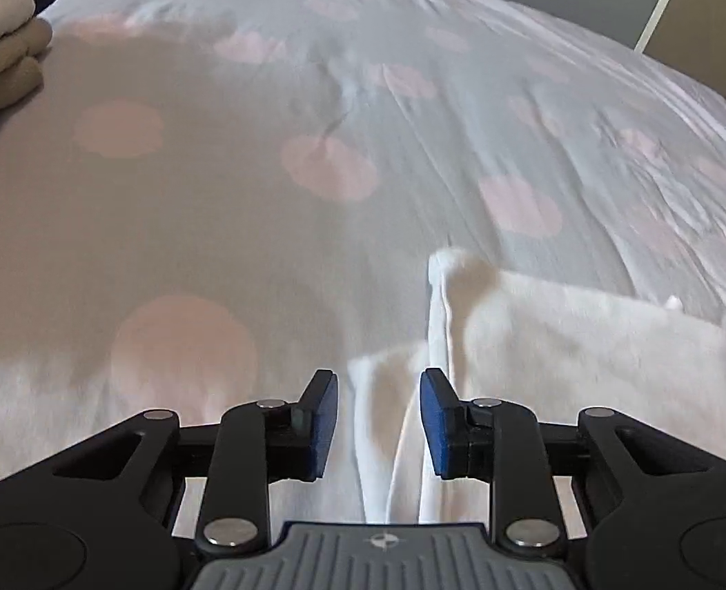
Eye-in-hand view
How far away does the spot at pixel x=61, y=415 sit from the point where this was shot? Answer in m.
0.195 m

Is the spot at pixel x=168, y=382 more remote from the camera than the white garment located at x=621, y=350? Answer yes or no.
No

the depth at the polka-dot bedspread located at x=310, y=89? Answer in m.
0.415 m

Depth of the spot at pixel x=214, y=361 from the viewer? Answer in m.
0.234 m

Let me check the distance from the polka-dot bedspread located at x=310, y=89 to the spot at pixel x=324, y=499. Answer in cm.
33.7 cm

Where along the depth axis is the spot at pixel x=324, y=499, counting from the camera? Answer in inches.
8.2 in

